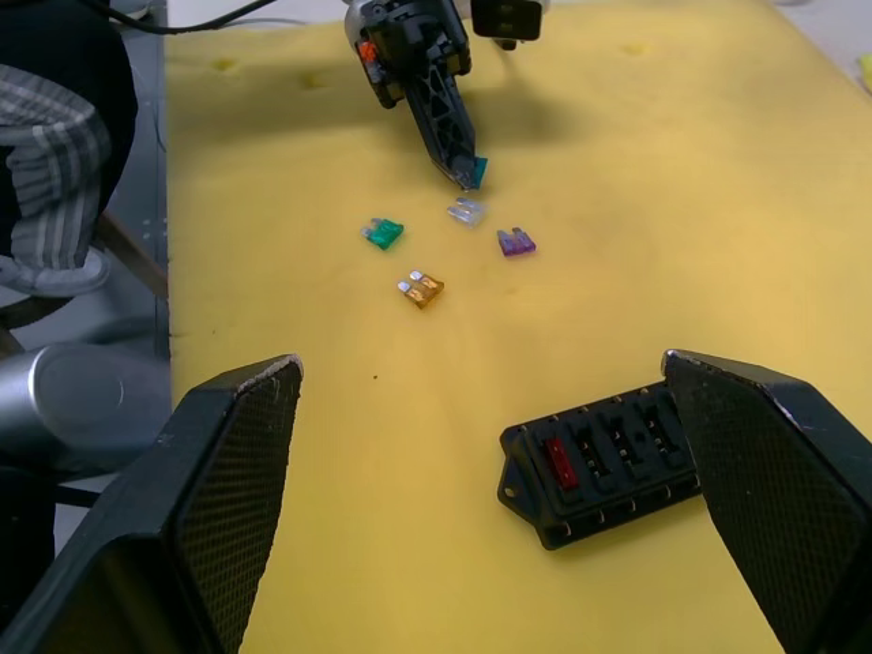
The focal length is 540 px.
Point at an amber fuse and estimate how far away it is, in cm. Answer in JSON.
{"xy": [420, 288], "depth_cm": 27.5}
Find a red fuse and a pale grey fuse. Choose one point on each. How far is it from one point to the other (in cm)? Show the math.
Red fuse: pixel (559, 462), depth ≈ 20.0 cm
Pale grey fuse: pixel (468, 210), depth ≈ 31.2 cm
Difference across the image ≈ 12.0 cm
Depth difference = 31.2 - 20.0 = 11.2 cm
Total distance = √(difference across the image² + depth difference²) = √(12.0² + 11.2²) = 16.4 cm
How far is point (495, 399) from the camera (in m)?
0.25
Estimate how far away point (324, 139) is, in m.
0.33
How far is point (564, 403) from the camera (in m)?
0.25
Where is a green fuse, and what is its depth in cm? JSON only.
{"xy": [384, 233], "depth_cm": 29.3}
